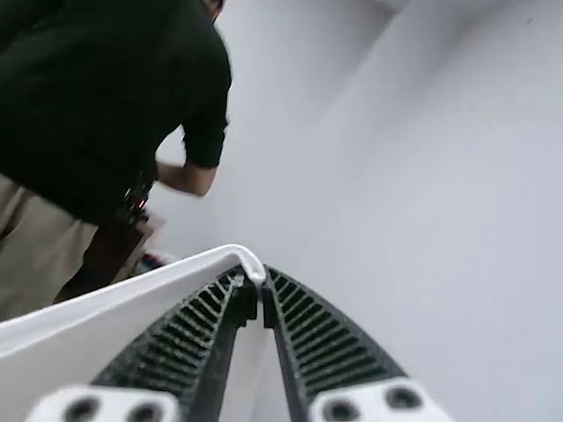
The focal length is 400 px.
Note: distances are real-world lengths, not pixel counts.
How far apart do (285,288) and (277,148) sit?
5.238 feet

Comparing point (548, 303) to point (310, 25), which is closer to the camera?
point (548, 303)

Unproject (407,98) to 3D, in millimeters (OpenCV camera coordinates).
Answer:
(436, -359, 1332)

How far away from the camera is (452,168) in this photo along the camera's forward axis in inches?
37.32

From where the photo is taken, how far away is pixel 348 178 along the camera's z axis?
4.763 feet

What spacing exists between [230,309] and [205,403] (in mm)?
33

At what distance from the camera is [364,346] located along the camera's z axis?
95 mm

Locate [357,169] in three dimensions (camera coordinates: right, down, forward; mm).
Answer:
(290, -131, 1430)

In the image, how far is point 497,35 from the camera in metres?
1.06

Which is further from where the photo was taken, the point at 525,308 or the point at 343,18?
the point at 343,18

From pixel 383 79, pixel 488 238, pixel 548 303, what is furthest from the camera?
pixel 383 79

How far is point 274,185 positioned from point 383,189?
55.4cm

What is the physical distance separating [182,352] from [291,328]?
0.03 meters

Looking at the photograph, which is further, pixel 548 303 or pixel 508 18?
pixel 508 18

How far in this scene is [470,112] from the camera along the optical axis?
1.00 meters

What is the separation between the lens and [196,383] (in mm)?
83

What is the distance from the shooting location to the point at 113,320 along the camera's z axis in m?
0.16

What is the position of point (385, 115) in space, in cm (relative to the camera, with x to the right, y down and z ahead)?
(38.5, -31.9, 141.2)

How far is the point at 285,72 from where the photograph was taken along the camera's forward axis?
171.6 cm

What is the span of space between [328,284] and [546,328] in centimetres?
67.4

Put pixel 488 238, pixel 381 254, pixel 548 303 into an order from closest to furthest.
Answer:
pixel 548 303 < pixel 488 238 < pixel 381 254

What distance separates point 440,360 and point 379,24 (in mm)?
1517

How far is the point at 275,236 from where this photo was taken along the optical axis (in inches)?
61.73
